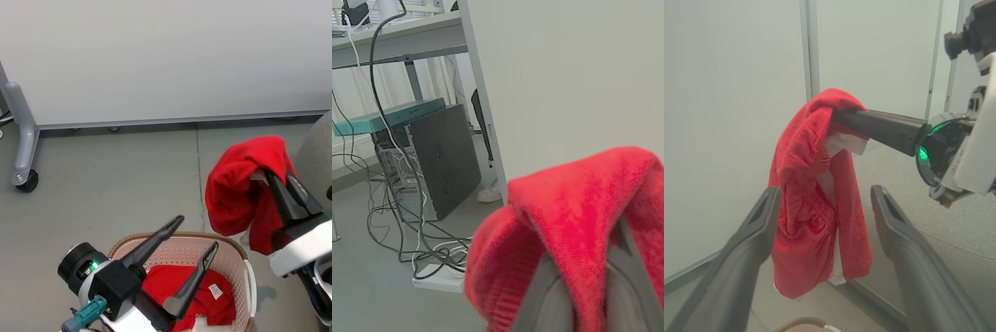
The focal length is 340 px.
**How far does the camera sit from the spot at pixel [436, 179]?**
Estimated at 1.58 m.

**Under 2.8 m from the camera, the dark computer case at [444, 155]?**
Yes

**please estimate depth for the spot at pixel [427, 192]**
1.52 m.

